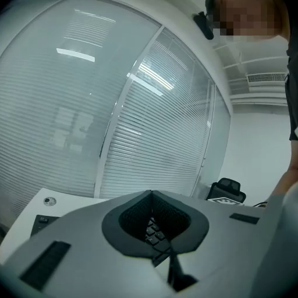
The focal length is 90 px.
Question: How far back from the lens is the point at (171, 163)? Reply in plain English.
Answer: The point at (171, 163) has a depth from the camera of 69.8 cm.

Question: How far back from the lens is the point at (211, 175)? Reply in plain English.
Answer: The point at (211, 175) has a depth from the camera of 120.6 cm.

Question: How far back from the lens is the point at (161, 138)? Reply in plain English.
Answer: The point at (161, 138) has a depth from the camera of 60.8 cm.

Question: How far back from the lens is the point at (154, 131)? Reply in plain English.
Answer: The point at (154, 131) has a depth from the camera of 57.1 cm.

Question: How far back from the lens is the point at (112, 109)? Reply in plain English.
Answer: The point at (112, 109) has a depth from the camera of 42.0 cm.

Question: How far back from the lens is the point at (129, 72)? Reply in plain English.
Answer: The point at (129, 72) has a depth from the camera of 41.7 cm.

